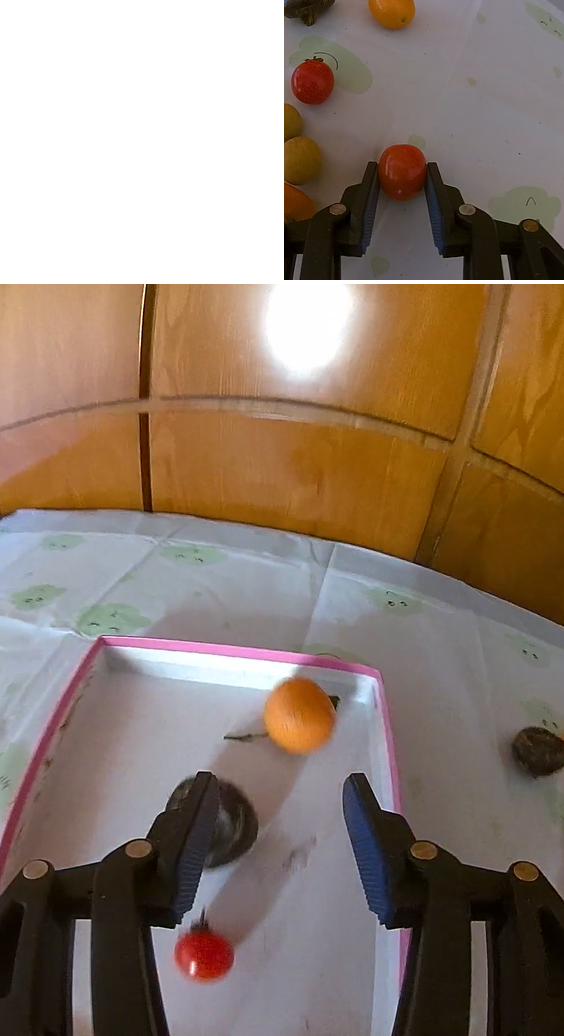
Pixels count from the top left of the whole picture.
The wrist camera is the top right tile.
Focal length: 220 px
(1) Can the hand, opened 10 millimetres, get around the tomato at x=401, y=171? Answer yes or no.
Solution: no
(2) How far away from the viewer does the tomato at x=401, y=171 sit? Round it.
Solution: 10 centimetres
